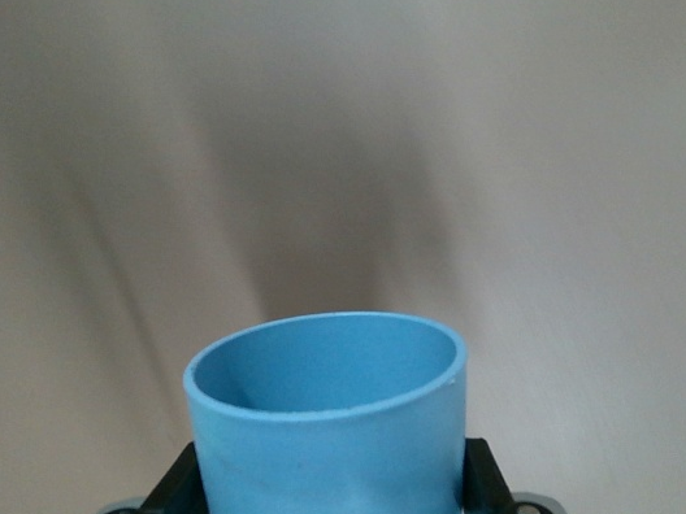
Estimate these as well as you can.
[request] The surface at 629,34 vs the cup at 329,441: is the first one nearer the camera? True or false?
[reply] False
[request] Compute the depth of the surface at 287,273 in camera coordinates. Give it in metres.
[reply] Approx. 0.283 m
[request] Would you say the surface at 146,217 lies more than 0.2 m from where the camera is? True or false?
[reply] True
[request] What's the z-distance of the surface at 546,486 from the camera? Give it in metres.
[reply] Approx. 0.263 m
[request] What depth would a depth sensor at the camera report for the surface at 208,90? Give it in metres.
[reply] Approx. 0.288 m
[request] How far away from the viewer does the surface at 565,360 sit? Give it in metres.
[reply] Approx. 0.259 m
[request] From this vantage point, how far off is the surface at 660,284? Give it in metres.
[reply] Approx. 0.248 m
